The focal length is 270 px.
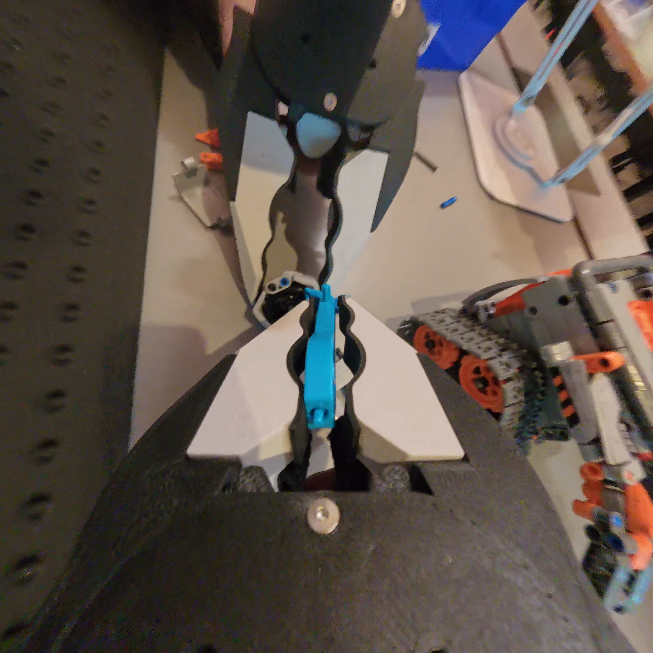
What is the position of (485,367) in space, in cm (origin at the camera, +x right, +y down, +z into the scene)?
(9.9, 2.6, 17.1)

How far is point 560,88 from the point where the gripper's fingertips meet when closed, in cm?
71.5

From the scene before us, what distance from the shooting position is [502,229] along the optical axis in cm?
32.1

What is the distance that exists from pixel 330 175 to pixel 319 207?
0.254ft

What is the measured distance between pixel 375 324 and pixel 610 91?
2.148m

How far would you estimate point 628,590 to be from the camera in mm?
122

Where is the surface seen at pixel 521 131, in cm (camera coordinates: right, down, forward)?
(27.2, -27.2, 38.3)

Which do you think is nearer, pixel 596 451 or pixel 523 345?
pixel 596 451

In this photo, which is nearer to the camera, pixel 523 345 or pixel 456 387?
pixel 456 387

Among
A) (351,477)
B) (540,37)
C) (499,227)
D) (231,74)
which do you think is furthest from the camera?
(540,37)

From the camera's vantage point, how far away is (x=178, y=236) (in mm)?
189

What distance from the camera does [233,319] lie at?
18.5 centimetres

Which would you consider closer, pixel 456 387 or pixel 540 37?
pixel 456 387

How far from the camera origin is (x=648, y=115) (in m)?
1.221

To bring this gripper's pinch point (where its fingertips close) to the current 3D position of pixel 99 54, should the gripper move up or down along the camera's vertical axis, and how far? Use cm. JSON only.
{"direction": "up", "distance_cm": 16.9}

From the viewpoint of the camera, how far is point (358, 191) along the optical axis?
5.93 inches

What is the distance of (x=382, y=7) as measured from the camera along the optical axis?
11.3 centimetres

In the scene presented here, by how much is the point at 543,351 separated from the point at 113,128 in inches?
11.21

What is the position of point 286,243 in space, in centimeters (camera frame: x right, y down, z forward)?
(-3.2, -6.6, 21.7)

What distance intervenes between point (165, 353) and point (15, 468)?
2.92 inches

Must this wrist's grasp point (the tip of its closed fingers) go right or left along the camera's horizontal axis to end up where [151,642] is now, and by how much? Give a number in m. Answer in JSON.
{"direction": "left", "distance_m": 0.024}

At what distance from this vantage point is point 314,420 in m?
0.076

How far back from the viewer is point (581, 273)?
0.445 feet

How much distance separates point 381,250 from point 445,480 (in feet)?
0.712

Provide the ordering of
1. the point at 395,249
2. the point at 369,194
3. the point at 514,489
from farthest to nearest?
the point at 395,249, the point at 369,194, the point at 514,489

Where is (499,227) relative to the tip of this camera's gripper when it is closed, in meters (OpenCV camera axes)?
(0.202, -0.101, 0.168)

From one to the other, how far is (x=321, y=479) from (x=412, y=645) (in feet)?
0.482
